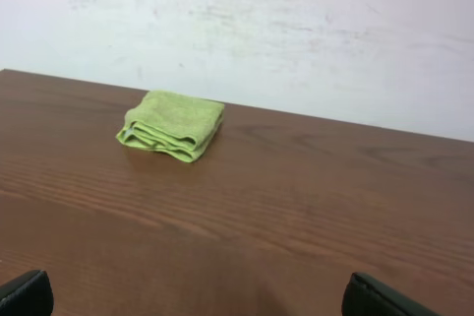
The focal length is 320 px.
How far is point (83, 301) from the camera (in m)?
0.262
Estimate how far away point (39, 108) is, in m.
0.542
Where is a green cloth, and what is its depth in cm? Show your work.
Location: (171, 124)
Edges: (128, 112), (212, 135)
Span in pixels = √((212 - 128)² + (135 - 112)²) = 87 px
Physical span ≈ 12.9 cm
Distance = focal length × physical span / span in pixels = 320 × 12.9 / 87 = 47.4 cm
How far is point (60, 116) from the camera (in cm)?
52.4
